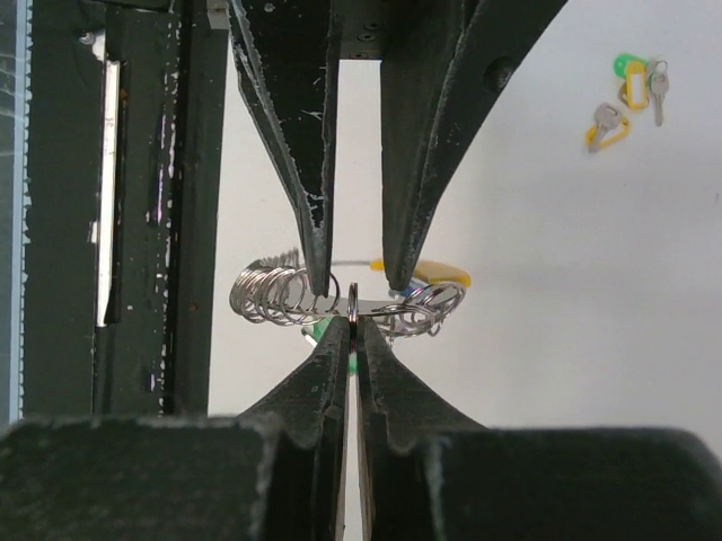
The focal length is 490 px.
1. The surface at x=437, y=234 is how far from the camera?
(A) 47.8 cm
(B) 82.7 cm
(A) 47.8 cm
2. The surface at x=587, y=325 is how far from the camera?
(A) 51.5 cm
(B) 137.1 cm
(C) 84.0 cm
(A) 51.5 cm
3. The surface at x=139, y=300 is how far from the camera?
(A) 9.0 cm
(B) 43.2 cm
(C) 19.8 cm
(B) 43.2 cm
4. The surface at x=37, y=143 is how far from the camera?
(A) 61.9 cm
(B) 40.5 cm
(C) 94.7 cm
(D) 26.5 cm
(B) 40.5 cm
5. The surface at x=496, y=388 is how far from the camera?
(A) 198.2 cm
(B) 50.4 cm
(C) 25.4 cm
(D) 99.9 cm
(B) 50.4 cm
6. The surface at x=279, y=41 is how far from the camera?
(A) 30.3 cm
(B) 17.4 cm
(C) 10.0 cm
(C) 10.0 cm
